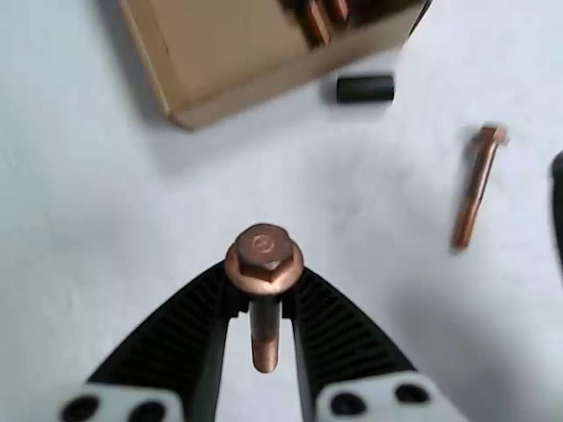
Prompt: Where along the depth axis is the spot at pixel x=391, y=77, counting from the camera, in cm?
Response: Approx. 24.2 centimeters.

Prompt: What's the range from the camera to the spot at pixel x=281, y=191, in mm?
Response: Approx. 265 millimeters.

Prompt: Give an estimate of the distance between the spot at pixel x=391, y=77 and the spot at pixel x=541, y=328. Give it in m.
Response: Approx. 0.187 meters.

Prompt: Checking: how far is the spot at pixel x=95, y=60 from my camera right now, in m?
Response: Approx. 0.268 meters.

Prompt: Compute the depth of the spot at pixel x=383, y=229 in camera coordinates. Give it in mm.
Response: Approx. 262 millimeters.

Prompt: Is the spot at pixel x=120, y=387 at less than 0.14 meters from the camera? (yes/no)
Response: Yes.

